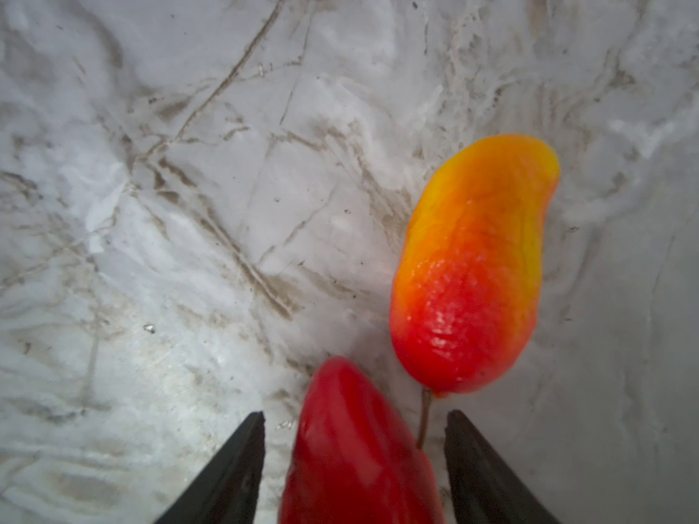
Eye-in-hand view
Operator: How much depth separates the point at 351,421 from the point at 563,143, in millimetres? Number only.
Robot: 48
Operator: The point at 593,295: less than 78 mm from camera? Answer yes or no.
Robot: No
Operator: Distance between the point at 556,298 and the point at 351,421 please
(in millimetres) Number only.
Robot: 106
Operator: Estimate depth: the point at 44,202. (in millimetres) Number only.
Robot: 116
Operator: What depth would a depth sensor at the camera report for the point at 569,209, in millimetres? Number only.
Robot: 130
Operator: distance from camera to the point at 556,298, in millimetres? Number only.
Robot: 129
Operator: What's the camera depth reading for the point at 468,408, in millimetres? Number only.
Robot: 125
